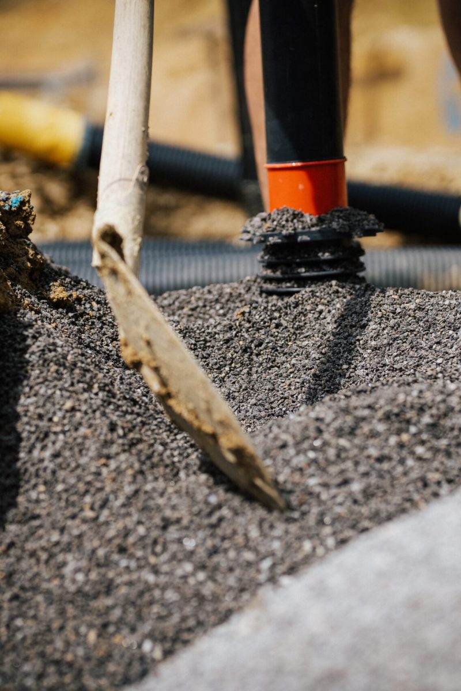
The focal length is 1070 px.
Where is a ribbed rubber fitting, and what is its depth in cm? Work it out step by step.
Position in the image: (309, 246)
Opposite edges: (259, 255), (382, 228)
Span in the image = √((382 - 259)² + (255 - 228)²) = 126 px
True span ≈ 17.7 cm
Depth = focal length · true span / span in the image = 1070 · 17.7 / 126 = 150.3 cm
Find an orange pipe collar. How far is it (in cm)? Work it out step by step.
Position in the image: (308, 186)
Opposite edges: (269, 186), (346, 186)
Span in the image = 346 - 269 = 77 px
True span ≈ 10.9 cm
Depth = focal length · true span / span in the image = 1070 · 10.9 / 77 = 151.5 cm
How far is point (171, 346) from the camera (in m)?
1.104
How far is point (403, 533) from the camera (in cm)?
102.7
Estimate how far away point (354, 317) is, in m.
1.431
